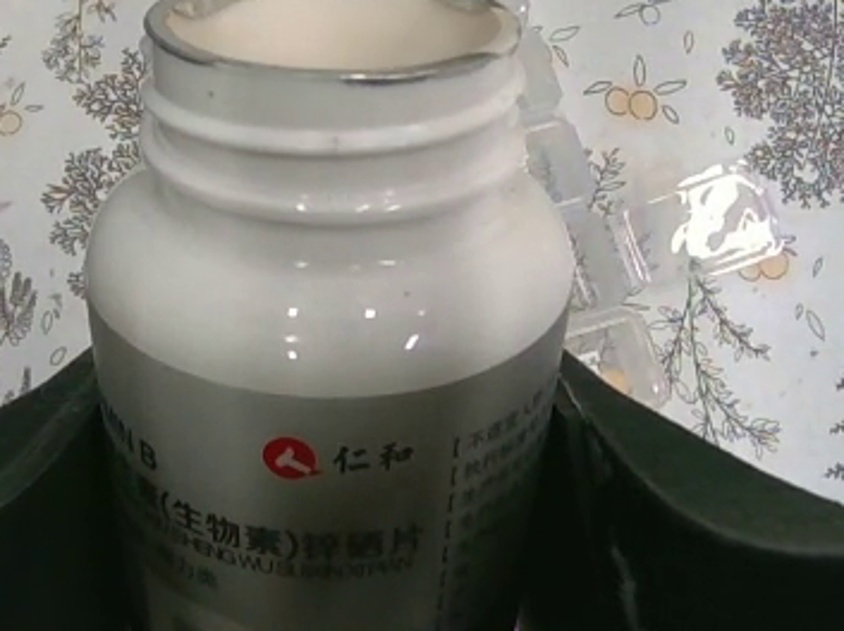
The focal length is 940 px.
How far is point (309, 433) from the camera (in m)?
0.079
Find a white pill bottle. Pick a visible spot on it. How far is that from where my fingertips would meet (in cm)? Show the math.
Where the fingertips would meet: at (329, 334), depth ~ 14.9 cm
White pill bottle: at (328, 268), depth ~ 7.9 cm
Ahead = object depth - fingertip depth = 7.9 - 14.9 = -7.0 cm
Right of the fingertips ~ 0.1 cm
Down from the fingertips ~ -1.5 cm
Straight-line distance = sqrt(ahead**2 + right**2 + down**2) = sqrt((-7.0)**2 + 0.1**2 + (-1.5)**2) = 7.2 cm
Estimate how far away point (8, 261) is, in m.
0.268
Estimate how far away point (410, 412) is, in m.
0.079
